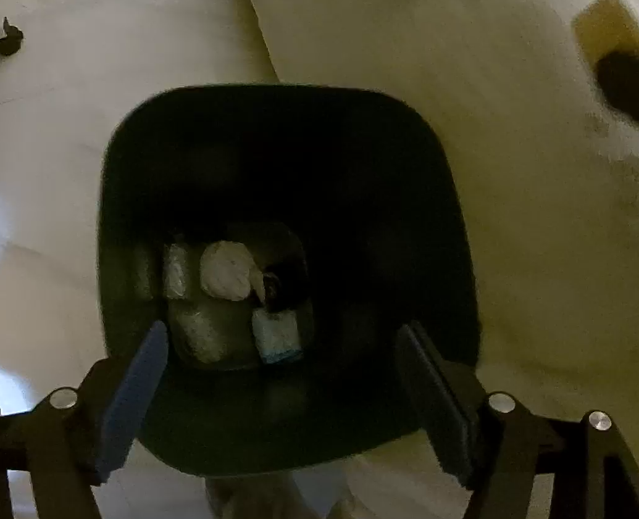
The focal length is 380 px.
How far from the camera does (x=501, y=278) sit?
0.704 ft

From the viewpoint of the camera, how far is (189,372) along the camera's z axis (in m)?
0.399

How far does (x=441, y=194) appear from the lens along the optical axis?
0.241 metres

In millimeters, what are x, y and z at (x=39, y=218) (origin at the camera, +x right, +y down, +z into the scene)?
(-352, -45, 385)

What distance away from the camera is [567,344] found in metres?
0.175

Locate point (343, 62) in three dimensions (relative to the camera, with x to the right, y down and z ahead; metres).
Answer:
(0.024, -0.171, 0.302)

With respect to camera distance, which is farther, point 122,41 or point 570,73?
point 122,41

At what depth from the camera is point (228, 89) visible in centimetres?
20.3

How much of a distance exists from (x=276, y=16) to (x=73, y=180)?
13.07 inches

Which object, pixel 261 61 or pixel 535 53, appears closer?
pixel 535 53

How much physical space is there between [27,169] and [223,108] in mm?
364

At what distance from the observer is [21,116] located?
1.253 feet

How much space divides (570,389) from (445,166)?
0.528 feet

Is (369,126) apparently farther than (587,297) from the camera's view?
Yes

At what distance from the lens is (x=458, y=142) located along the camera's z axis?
224mm

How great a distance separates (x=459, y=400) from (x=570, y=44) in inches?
7.47

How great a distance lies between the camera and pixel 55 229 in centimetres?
39.3
